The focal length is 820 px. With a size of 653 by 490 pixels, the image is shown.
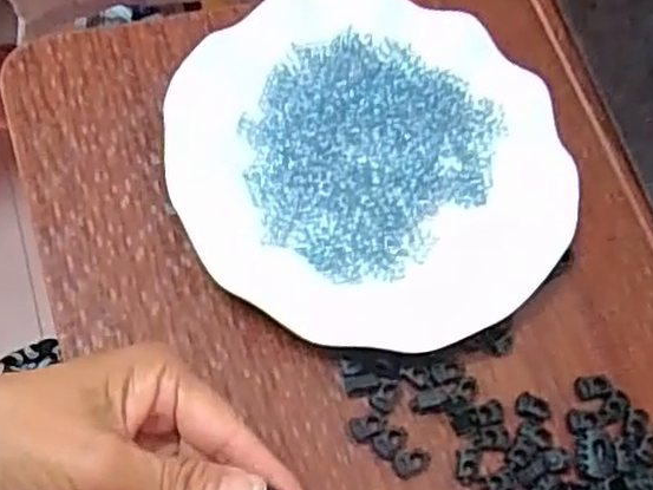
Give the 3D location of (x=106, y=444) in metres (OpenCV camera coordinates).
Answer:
(-0.072, 0.065, 0.261)

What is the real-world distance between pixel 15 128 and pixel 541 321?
264 millimetres

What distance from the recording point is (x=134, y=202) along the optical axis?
37.9 centimetres

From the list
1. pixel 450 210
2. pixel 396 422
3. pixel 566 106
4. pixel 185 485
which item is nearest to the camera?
pixel 185 485

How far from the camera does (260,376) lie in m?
0.360

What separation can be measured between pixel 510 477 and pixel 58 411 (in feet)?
0.632

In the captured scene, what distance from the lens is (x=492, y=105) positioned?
1.343ft

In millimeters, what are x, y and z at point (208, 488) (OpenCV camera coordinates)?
(-41, 84, 274)

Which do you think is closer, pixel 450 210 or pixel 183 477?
pixel 183 477

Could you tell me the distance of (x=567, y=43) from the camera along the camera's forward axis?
0.464 m

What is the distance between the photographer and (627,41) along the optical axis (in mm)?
416

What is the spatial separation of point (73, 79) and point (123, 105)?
28mm

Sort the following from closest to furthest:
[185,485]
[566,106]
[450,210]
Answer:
[185,485]
[450,210]
[566,106]

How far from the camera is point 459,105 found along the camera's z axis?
407 millimetres

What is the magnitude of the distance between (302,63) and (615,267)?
0.183 m

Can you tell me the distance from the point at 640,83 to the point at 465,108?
86mm

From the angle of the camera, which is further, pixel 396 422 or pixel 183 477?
pixel 396 422

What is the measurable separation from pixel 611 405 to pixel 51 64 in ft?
1.018

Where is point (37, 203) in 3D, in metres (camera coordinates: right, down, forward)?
(-0.133, -0.019, 0.372)

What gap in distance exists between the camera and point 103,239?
1.211 feet

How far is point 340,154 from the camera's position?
39.1 cm

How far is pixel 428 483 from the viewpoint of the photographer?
347mm

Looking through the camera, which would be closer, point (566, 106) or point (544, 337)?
point (544, 337)
